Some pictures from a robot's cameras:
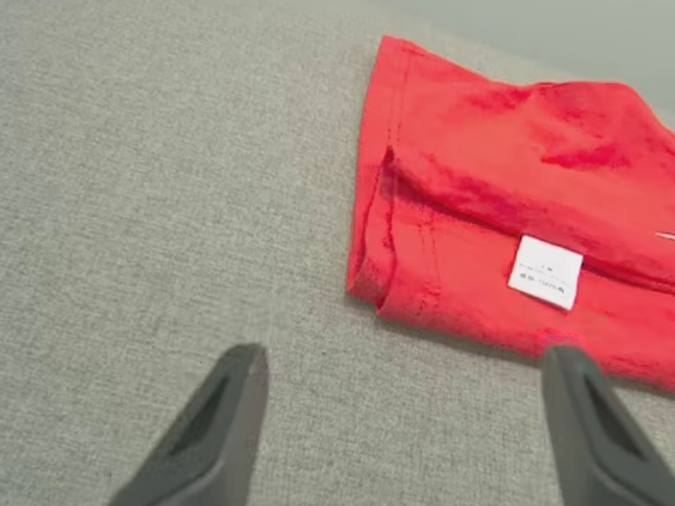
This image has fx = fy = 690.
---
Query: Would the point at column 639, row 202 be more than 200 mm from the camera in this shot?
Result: Yep
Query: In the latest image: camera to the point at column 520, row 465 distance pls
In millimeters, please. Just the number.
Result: 211
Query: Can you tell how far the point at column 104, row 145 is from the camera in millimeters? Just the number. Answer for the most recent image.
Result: 262
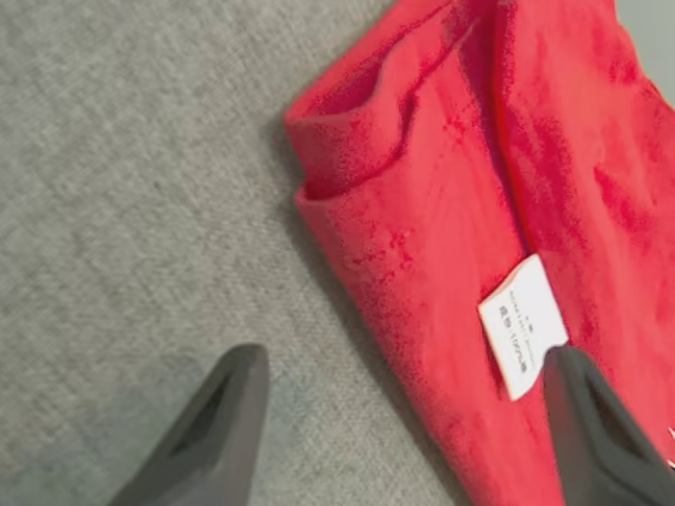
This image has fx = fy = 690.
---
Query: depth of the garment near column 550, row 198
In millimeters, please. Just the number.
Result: 165
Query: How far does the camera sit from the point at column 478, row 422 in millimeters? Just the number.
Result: 142
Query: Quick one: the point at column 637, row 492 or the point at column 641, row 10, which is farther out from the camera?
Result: point at column 641, row 10
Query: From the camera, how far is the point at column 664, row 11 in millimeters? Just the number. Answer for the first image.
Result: 722
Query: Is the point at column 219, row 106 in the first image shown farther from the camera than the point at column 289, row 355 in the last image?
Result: Yep
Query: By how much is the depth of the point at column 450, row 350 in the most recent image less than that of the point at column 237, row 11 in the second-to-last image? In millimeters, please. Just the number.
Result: 239
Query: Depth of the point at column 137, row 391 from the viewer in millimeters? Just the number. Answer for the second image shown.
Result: 101
